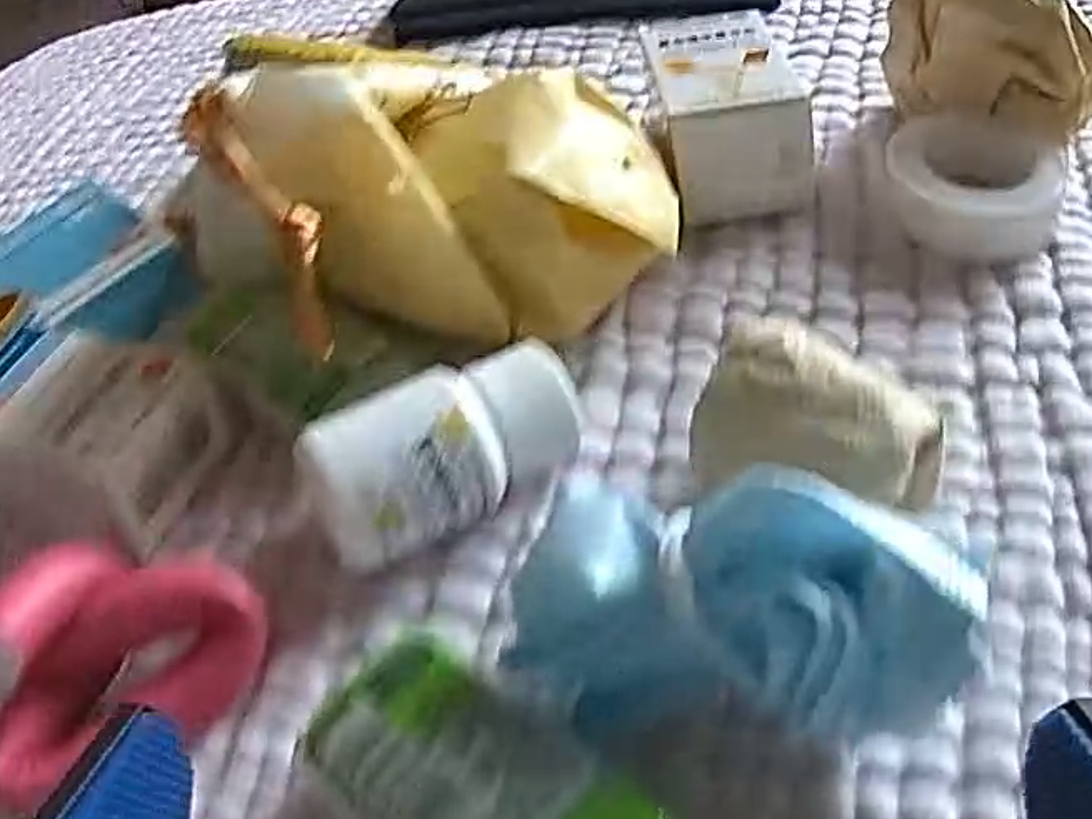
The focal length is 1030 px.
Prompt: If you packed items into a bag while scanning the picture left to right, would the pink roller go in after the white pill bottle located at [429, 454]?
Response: no

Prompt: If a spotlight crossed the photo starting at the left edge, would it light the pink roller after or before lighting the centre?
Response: before

